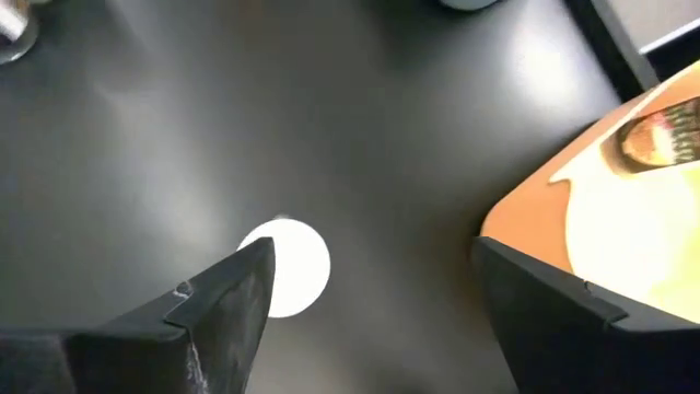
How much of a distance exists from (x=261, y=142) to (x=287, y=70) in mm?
67

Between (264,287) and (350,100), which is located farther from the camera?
(350,100)

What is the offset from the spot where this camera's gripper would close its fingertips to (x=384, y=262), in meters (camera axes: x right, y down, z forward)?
(0.019, 0.037, 0.184)

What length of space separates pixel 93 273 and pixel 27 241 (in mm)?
47

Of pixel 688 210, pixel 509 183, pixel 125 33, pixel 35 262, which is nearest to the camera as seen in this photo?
pixel 35 262

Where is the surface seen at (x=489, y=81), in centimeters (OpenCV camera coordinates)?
(13.6, -10.9, 34.2)

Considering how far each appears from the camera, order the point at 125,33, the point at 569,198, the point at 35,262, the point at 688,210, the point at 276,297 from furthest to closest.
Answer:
the point at 688,210
the point at 125,33
the point at 35,262
the point at 569,198
the point at 276,297

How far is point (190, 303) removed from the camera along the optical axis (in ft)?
0.213

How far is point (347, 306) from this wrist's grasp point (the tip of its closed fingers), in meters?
0.187

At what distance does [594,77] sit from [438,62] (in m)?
0.179

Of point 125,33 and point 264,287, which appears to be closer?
point 264,287

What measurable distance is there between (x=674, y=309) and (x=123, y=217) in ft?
1.495

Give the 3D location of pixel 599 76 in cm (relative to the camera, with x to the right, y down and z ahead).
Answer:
(26.7, -12.6, 37.2)

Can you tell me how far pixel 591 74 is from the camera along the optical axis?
370 millimetres

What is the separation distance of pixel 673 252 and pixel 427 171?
27.0cm

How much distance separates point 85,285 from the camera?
0.245m

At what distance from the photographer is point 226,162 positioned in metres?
0.278

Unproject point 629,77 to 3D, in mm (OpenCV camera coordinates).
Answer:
(297, -124, 371)

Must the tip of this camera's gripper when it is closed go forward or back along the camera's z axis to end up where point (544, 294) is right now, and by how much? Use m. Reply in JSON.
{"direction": "back", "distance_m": 0.035}

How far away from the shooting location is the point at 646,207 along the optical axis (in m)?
0.355

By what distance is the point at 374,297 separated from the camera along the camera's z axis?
28.8 cm

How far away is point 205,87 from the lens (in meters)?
0.282

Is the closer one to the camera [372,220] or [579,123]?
[372,220]

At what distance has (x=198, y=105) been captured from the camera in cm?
27.9

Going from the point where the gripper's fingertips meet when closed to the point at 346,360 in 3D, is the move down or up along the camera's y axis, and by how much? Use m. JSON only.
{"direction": "down", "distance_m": 0.111}

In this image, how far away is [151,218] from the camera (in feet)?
0.853

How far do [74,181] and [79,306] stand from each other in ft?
0.290
